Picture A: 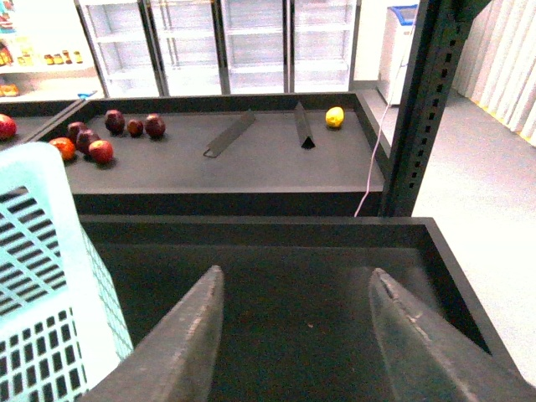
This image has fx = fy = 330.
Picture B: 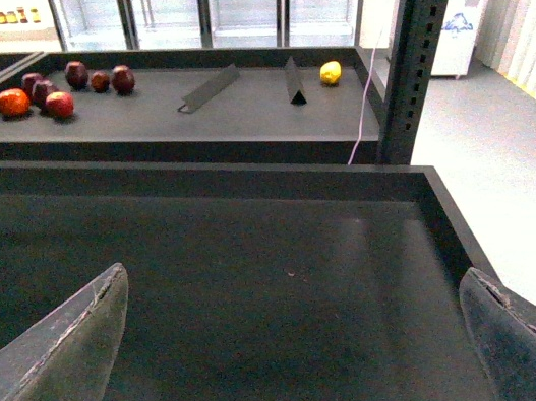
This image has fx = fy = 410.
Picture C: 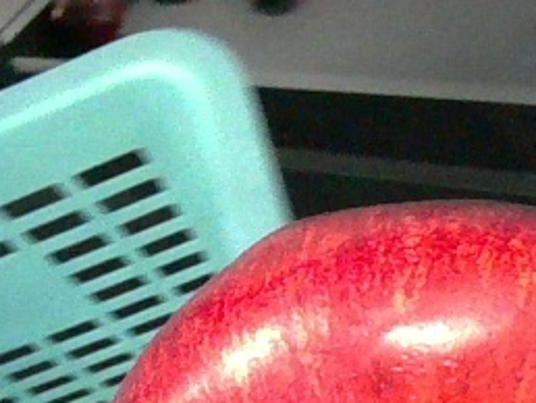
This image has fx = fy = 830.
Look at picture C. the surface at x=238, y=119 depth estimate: 24.8 cm
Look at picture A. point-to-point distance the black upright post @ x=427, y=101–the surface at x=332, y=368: 48.0 cm
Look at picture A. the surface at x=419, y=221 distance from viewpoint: 71.8 cm
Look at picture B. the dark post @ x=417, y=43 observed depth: 65.5 cm
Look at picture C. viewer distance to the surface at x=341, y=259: 7.0 cm
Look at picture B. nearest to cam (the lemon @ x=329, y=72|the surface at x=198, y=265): the surface at x=198, y=265
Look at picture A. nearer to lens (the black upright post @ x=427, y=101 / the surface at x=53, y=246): the surface at x=53, y=246
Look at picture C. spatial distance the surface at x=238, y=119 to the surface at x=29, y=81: 7.7 cm
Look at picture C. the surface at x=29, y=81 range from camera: 28.3 cm
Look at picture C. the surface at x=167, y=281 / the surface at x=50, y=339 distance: 5.9 cm
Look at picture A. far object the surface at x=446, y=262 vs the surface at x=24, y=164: the surface at x=446, y=262
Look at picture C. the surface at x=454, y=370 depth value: 6.1 cm
